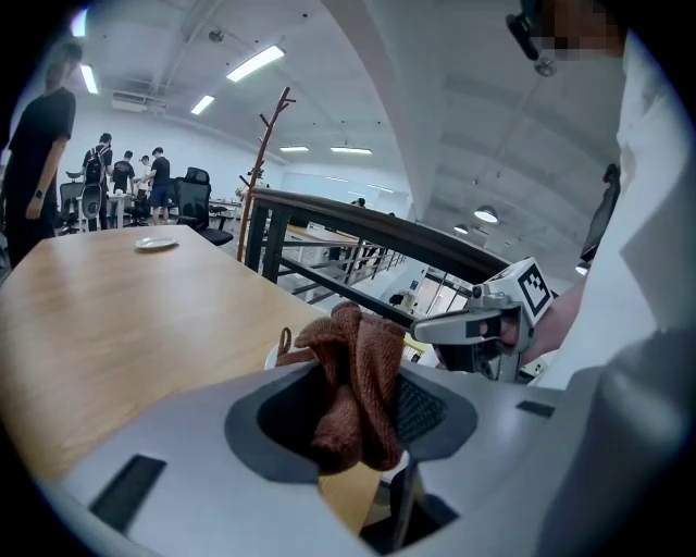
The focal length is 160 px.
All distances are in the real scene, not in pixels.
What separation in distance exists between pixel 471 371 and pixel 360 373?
208mm

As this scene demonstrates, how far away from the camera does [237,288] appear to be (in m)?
0.357

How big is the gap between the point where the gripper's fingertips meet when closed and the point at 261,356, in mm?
192

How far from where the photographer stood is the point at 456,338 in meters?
0.162

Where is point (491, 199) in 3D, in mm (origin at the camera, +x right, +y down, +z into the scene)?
(3635, -2039, 3175)

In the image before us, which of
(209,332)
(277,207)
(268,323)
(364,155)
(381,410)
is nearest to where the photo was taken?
(381,410)

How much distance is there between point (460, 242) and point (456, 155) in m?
3.958

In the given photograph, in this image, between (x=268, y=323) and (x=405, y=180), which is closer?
(x=268, y=323)

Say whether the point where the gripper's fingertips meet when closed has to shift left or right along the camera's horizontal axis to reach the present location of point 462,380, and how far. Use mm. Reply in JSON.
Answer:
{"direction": "right", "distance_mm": 51}

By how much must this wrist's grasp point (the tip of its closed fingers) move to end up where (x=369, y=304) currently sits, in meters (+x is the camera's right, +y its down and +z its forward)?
(0.053, 0.020, 0.368)

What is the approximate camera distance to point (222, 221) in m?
1.652

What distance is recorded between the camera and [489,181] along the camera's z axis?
2714 mm

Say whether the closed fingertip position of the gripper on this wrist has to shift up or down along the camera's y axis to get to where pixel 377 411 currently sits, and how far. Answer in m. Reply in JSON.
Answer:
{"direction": "down", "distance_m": 0.025}

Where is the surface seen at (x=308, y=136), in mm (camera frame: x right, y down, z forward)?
(-1072, -3825, 3518)

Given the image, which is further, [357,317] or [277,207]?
[277,207]

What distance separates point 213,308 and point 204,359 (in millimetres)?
126

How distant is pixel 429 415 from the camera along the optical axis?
6.2 cm

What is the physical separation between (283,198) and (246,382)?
1.843 ft

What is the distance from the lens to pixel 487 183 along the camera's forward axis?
9.200ft

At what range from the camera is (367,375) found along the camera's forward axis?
0.089m

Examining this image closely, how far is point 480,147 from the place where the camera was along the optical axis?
2127mm

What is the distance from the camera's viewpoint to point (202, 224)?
57.11 inches

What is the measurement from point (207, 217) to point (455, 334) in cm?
233.6

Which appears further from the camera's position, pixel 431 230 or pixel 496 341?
pixel 431 230

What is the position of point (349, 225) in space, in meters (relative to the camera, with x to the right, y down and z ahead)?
(0.003, -0.142, 0.423)

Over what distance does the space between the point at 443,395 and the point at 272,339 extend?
0.893 feet

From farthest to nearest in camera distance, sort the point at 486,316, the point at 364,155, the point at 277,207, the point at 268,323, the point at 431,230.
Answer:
the point at 364,155 → the point at 277,207 → the point at 431,230 → the point at 268,323 → the point at 486,316
